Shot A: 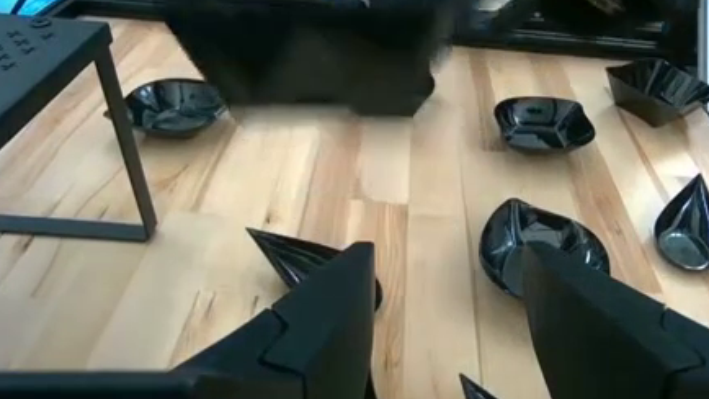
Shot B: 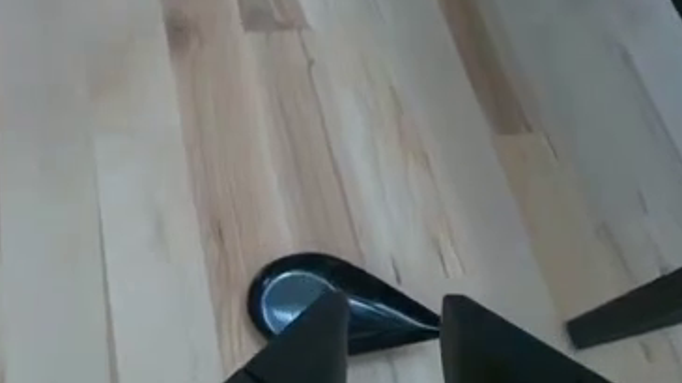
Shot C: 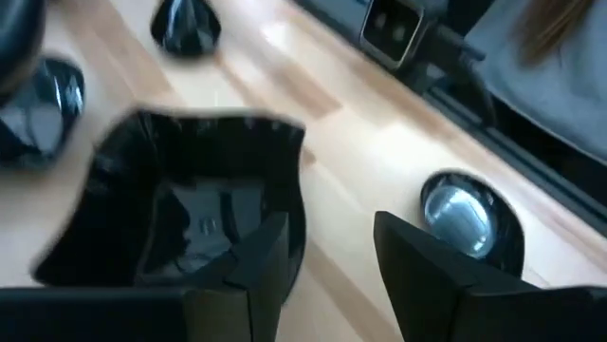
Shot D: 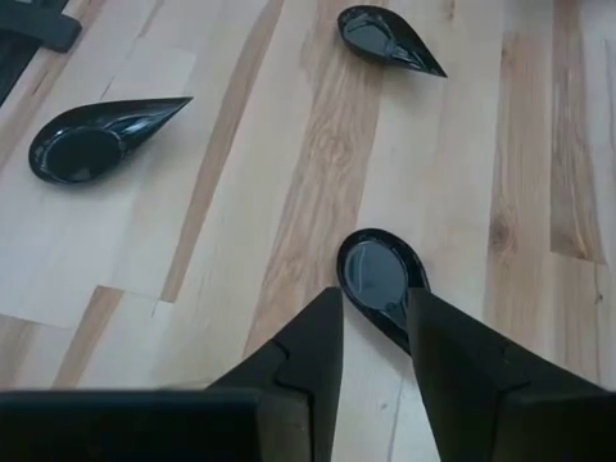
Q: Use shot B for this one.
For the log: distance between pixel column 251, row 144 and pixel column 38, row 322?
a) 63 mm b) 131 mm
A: b
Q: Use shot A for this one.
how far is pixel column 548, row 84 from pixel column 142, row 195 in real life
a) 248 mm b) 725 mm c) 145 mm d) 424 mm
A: d
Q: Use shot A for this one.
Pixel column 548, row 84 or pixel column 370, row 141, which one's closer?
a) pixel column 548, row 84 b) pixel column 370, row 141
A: b
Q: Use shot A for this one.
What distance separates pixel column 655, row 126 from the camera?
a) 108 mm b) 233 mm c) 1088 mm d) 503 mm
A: d
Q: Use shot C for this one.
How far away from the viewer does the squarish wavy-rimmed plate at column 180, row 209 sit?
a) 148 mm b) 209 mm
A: a
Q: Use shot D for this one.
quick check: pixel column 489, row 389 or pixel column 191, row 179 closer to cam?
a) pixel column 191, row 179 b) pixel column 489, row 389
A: b
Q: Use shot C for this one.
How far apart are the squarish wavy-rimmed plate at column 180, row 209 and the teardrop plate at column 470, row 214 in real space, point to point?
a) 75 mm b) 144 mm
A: b
